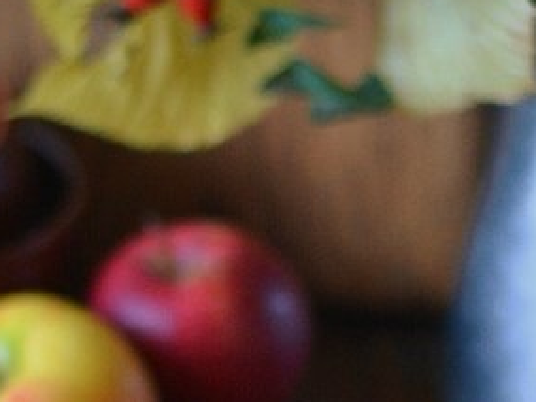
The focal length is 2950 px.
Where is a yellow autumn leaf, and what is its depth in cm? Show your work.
Position in the image: (167, 78)
Edge pixels: (17, 112), (291, 48)
Size in pixels = sqrt((291 - 17)**2 + (112 - 48)**2) = 281 px
Actual size ~ 8.8 cm
Depth = focal length * actual size / size in pixels = 2950 * 8.8 / 281 = 92.4 cm
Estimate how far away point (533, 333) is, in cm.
94.4
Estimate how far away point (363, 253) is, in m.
1.045
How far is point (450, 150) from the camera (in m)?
1.014
